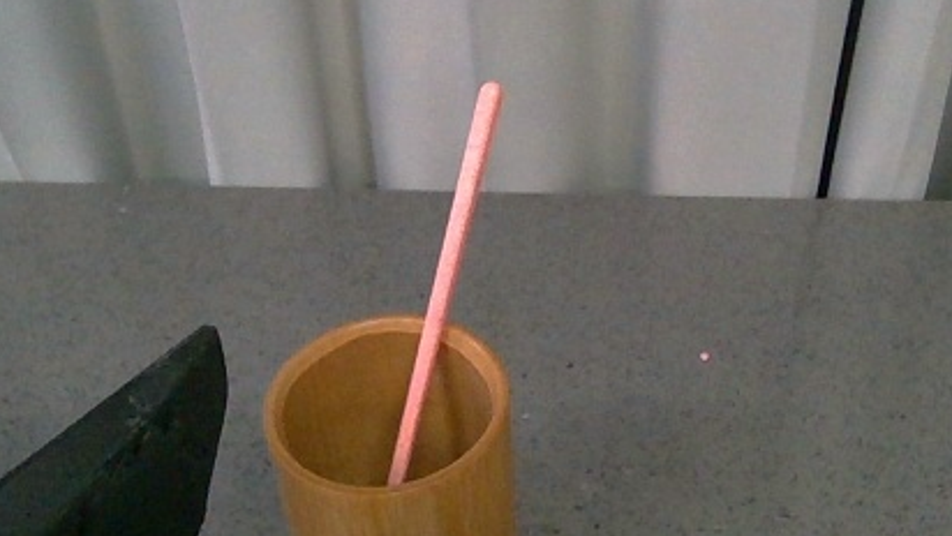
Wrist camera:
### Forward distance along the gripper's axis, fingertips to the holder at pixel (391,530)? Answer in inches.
4.1 in.

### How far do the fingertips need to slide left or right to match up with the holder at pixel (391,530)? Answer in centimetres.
Left by 4.4 cm.

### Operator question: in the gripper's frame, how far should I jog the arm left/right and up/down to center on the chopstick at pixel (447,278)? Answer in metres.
Left by 0.031 m and down by 0.132 m.

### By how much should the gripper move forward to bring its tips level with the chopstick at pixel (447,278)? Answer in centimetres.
18.1 cm.

